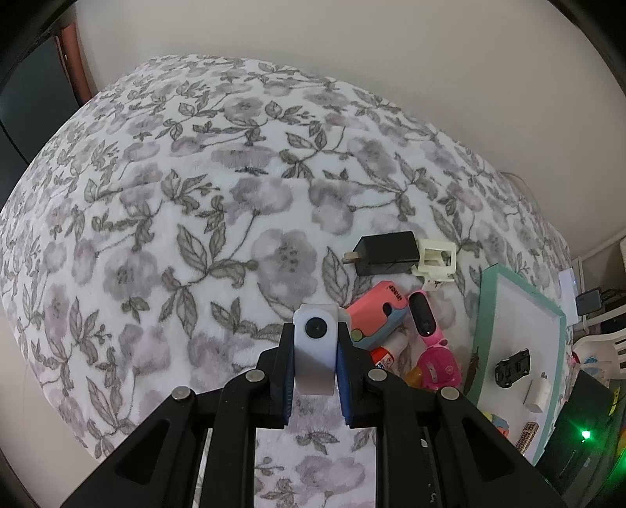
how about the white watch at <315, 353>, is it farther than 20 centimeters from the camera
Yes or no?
no

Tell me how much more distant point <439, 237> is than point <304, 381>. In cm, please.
15.7 centimeters

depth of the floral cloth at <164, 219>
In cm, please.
21.9 centimeters

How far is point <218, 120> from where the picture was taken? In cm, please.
28.2 centimeters

